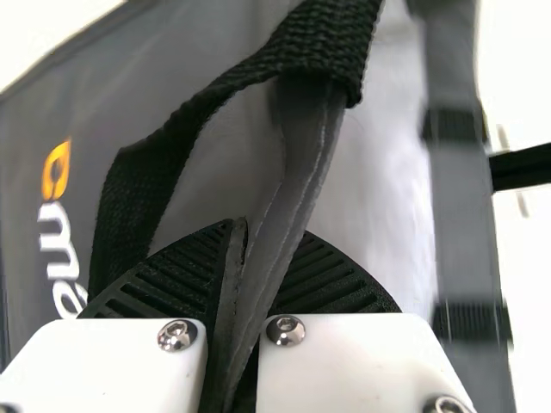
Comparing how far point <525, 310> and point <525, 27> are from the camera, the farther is point <525, 310>.
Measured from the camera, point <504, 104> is 316 millimeters away.
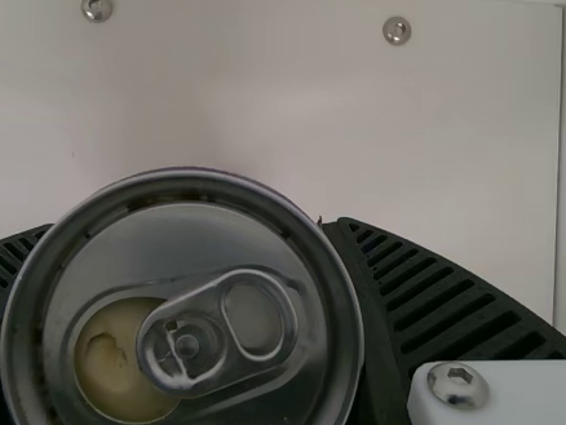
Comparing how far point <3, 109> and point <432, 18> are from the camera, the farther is point <432, 18>.
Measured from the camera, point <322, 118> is 233 millimeters away.
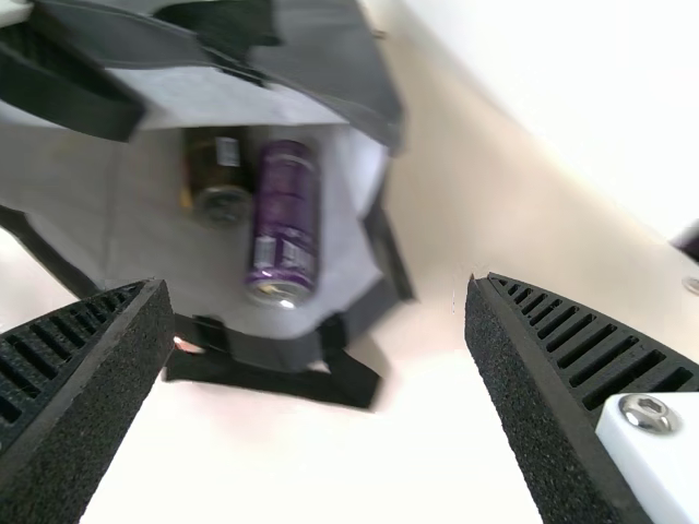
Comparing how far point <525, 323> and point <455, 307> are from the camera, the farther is point <455, 307>.
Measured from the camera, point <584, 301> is 360 millimeters away.
